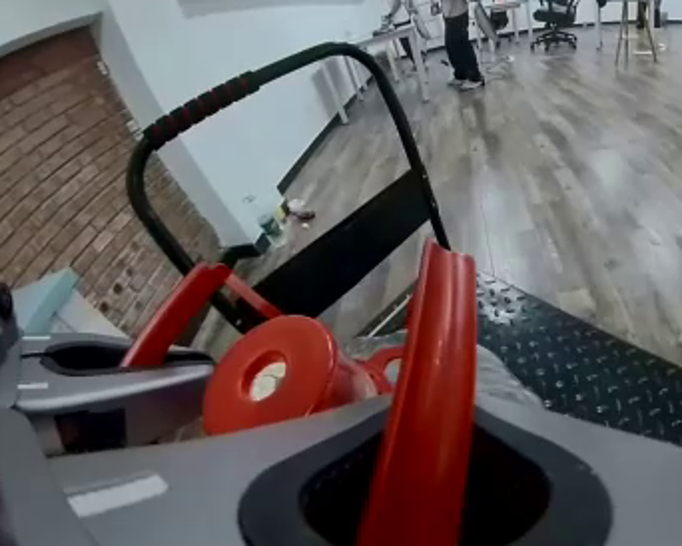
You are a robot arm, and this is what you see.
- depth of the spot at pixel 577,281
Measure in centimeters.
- 75.2 cm or so.
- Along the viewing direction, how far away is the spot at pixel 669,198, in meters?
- Its depth is about 0.709 m.
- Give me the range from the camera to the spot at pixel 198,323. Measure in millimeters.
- The spot at pixel 198,323 sits about 1499 mm away.
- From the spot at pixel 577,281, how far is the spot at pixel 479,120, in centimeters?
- Somewhere around 161.0 cm.
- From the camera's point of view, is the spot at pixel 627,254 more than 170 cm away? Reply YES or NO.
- NO
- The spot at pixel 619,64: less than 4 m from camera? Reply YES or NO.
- YES
